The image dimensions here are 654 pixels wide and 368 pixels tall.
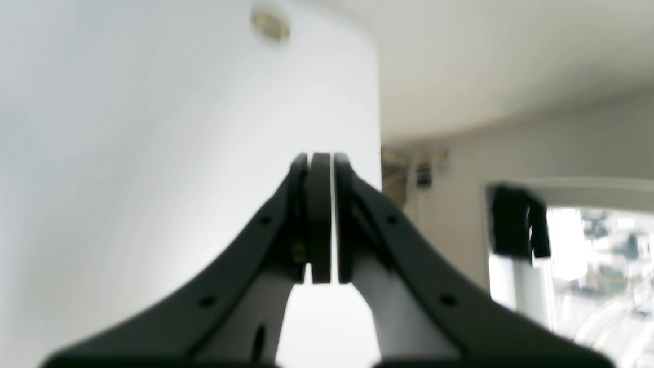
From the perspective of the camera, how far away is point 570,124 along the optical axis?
85.7cm

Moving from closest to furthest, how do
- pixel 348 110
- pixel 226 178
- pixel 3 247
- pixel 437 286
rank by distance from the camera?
pixel 437 286 → pixel 3 247 → pixel 226 178 → pixel 348 110

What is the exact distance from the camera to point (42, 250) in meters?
0.28

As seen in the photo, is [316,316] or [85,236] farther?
[316,316]

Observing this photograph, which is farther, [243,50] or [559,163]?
[559,163]

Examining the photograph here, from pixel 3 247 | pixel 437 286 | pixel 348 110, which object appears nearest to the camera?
pixel 437 286

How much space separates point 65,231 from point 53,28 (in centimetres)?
21.3

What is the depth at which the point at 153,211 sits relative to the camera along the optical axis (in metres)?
0.35

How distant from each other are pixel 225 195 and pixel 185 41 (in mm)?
209

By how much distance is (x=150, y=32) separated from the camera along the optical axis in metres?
0.39

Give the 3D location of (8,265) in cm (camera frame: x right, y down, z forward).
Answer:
(-27.9, 7.2, 26.7)

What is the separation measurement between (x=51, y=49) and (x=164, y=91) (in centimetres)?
10.8

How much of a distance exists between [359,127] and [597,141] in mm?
702

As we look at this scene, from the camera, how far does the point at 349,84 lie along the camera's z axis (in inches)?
22.90

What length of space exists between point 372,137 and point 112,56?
0.41 m

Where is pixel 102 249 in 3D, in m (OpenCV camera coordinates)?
(-0.226, 0.066, 0.310)

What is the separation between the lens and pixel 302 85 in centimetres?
51.3

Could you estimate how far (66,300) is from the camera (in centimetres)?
28.5

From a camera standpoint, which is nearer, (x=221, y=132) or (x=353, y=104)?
(x=221, y=132)

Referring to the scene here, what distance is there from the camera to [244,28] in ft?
1.53

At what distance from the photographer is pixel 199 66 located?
1.361ft

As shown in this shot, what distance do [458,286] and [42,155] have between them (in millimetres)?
386

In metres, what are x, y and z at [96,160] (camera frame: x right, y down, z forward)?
(-0.241, -0.025, 0.324)
